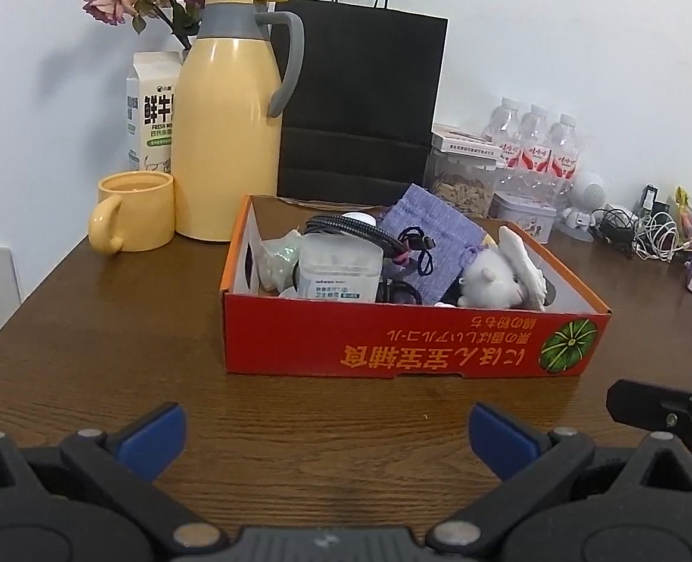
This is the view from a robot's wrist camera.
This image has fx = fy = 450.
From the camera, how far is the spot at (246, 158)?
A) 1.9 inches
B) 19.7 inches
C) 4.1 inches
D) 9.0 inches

B

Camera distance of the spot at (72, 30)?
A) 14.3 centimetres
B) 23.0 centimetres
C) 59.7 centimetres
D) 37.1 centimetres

C

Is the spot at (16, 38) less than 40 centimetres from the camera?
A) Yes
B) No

B

